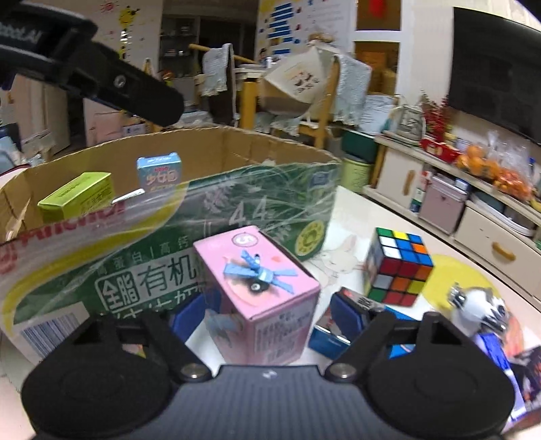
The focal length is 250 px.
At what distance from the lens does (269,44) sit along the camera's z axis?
2.03 m

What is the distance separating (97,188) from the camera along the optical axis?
0.662ft

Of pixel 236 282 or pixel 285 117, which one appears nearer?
pixel 236 282

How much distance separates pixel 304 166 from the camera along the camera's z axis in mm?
173

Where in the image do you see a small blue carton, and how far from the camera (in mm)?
[159, 173], 206 mm

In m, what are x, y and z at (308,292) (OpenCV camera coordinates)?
(0.015, 0.022, 0.099)

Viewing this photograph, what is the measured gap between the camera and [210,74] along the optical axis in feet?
4.29

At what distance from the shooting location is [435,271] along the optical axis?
0.805 ft

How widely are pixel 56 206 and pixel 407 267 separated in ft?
0.99

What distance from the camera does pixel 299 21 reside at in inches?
63.34

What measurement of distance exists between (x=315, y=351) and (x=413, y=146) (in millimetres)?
1245

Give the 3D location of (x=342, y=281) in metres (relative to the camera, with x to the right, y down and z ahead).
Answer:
(0.066, 0.041, 0.225)

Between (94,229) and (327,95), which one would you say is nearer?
(94,229)

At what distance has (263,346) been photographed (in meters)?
0.10

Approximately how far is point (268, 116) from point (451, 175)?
3.831 feet

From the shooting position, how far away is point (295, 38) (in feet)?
5.69

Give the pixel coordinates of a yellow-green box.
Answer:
[76, 196]

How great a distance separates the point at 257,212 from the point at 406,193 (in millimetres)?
1215

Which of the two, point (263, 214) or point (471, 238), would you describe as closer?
point (263, 214)
